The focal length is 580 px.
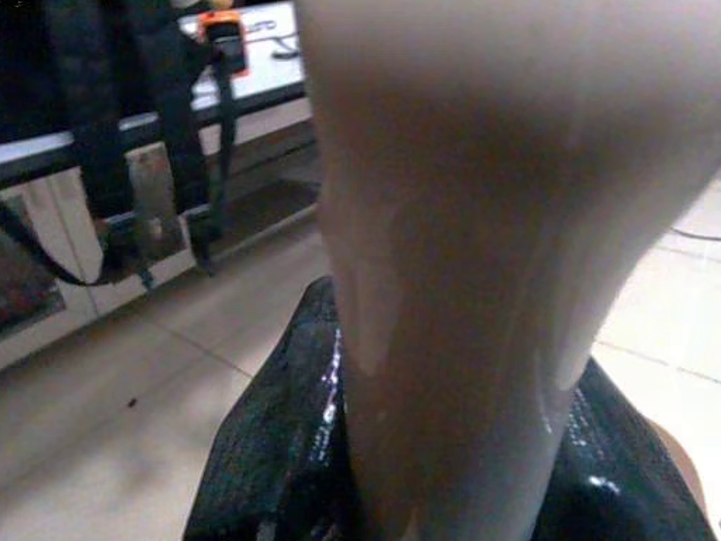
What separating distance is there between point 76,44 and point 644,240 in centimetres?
53.3

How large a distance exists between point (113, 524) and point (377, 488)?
1.028 meters

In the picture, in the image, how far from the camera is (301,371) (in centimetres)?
6.6

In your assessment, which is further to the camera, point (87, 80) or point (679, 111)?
point (87, 80)

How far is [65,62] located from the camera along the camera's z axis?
1.574ft

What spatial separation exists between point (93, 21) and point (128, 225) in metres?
0.183

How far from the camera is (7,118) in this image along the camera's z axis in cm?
53.6

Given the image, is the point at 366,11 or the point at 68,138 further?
the point at 68,138

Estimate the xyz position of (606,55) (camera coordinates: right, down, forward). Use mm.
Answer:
(22, -19, 50)

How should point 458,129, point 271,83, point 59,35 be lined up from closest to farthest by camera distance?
point 458,129
point 59,35
point 271,83

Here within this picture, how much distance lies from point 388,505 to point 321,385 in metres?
0.014

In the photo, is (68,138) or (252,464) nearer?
(252,464)

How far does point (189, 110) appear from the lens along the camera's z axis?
1.855ft

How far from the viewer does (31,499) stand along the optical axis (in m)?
0.978

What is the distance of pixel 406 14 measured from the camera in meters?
0.051

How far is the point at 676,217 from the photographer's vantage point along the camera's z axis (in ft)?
0.213

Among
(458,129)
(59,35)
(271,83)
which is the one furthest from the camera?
(271,83)

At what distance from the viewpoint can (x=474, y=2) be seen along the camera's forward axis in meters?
0.049

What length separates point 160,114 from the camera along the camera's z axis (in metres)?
0.549

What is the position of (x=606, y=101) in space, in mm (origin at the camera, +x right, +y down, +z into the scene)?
(23, -16, 52)

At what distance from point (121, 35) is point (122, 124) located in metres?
0.082

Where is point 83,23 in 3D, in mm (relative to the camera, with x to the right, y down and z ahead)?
(-233, -209, 481)
